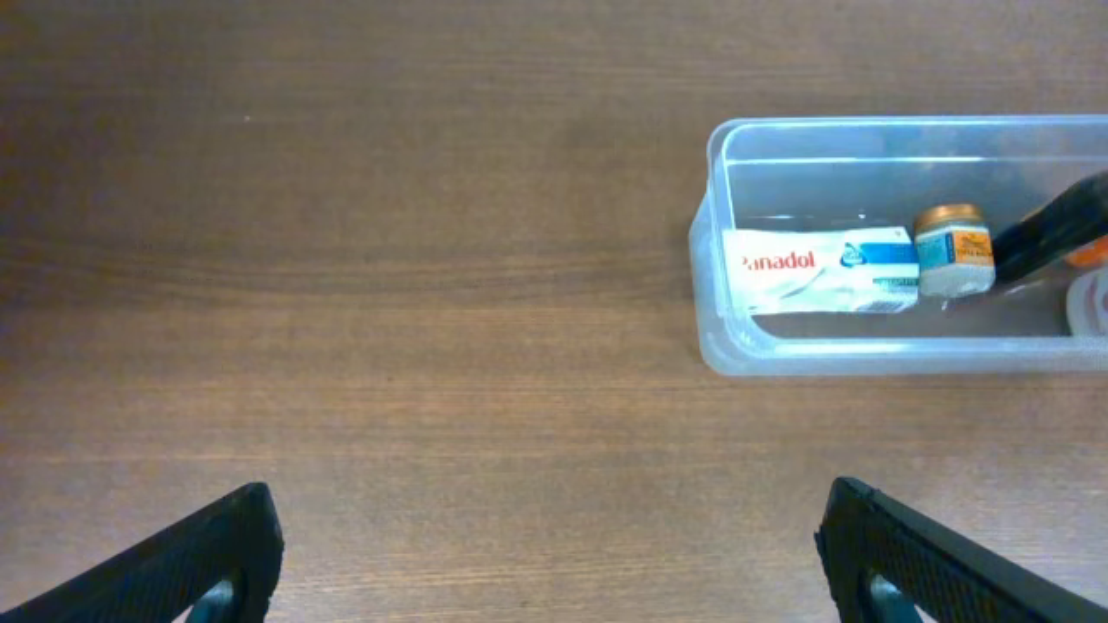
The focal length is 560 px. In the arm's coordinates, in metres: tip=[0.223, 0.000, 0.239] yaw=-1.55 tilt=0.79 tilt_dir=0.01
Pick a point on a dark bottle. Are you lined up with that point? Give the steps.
Dark bottle: at (1060, 227)
Spot straight below the gripper: (547, 510)
Offset right in the image ≈ 0.291 m
Offset up in the image ≈ 0.155 m
Image right, in the arm's axes = (cos(yaw), sin(yaw)) = (cos(-1.55), sin(-1.55)) = (0.021, -1.000)
Image up, in the arm's axes = (-sin(yaw), cos(yaw)) = (1.000, 0.021)
Move = offset right · image right + offset up · image up = 0.291 · (0.021, -1.000) + 0.155 · (1.000, 0.021) = (0.161, -0.288) m
Goal = tip + move = (0.223, 0.000) + (0.161, -0.288) = (0.384, -0.288) m
Distance to move = √(0.161² + (-0.288)²) = 0.330 m
Lined up (within 0.02 m)? 0.330 ≥ 0.02, so no
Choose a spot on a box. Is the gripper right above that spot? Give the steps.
Box: at (805, 173)
Spot straight below the gripper: (547, 510)
Offset right in the image ≈ 0.157 m
Offset up in the image ≈ 0.199 m
Image right, in the arm's axes = (cos(yaw), sin(yaw)) = (cos(-1.55), sin(-1.55)) = (0.021, -1.000)
Image up, in the arm's axes = (-sin(yaw), cos(yaw)) = (1.000, 0.021)
Move = offset right · image right + offset up · image up = 0.157 · (0.021, -1.000) + 0.199 · (1.000, 0.021) = (0.202, -0.153) m
Goal = tip + move = (0.223, 0.000) + (0.202, -0.153) = (0.425, -0.153) m
Distance to move = √(0.202² + (-0.153)²) = 0.253 m
Lined up (within 0.02 m)? 0.253 ≥ 0.02, so no
